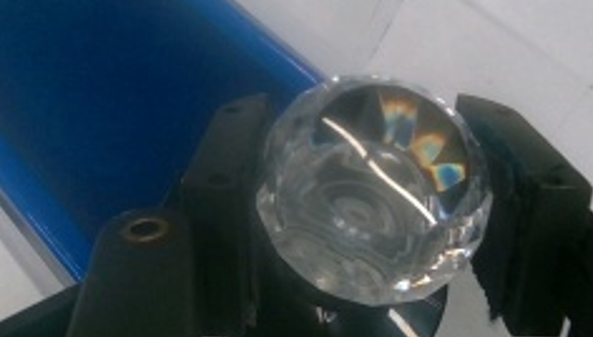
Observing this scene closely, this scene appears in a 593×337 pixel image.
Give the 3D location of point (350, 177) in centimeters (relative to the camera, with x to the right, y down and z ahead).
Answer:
(0.8, 0.1, 8.4)

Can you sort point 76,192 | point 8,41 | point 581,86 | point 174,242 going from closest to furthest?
1. point 174,242
2. point 76,192
3. point 8,41
4. point 581,86

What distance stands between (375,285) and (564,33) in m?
0.156

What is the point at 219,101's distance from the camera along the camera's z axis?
0.509ft

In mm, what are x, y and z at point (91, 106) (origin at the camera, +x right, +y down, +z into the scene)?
(-57, -17, 153)

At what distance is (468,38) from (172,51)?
103 millimetres

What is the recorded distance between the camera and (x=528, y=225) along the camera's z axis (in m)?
0.077

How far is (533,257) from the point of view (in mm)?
78

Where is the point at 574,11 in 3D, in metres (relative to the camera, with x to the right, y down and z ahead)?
(0.105, -0.059, 0.198)

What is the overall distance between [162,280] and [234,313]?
2.1 cm

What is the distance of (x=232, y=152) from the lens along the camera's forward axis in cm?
8.7

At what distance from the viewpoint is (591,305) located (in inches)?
2.79

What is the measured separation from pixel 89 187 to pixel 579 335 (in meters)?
0.115

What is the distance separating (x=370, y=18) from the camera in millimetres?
191

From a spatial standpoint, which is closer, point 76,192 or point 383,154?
point 383,154

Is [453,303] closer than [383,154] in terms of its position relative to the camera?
No

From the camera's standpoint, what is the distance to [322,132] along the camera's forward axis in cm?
8.7

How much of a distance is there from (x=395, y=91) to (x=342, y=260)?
0.028m

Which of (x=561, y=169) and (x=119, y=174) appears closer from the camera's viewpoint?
(x=561, y=169)

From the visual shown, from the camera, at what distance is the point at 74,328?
0.058 metres

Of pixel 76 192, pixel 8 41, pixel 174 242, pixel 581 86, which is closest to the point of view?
pixel 174 242

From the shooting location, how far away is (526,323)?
83 millimetres

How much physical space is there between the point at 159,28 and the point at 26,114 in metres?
0.045
